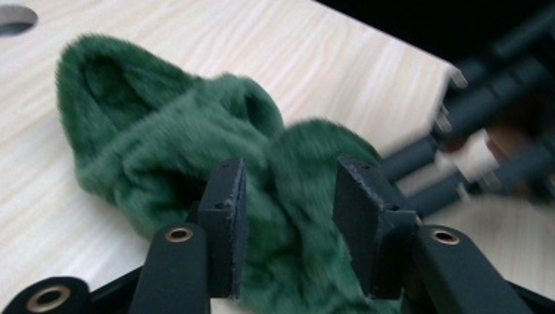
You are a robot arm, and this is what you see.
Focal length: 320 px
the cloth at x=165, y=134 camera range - 0.168 m
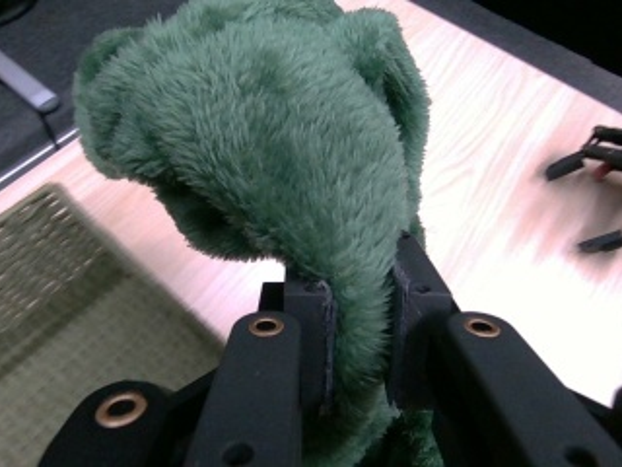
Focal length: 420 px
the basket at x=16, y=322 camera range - 0.360 m
